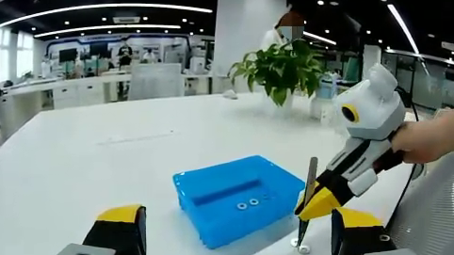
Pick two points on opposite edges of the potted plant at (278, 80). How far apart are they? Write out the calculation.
Real size ≈ 23.2 cm
Edge pixels: (268, 48), (285, 102)
Size in the image = sqrt((285 - 268)^2 + (102 - 48)^2) = 57 px
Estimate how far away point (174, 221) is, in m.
0.249
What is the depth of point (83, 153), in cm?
38.7
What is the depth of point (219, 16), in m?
3.535
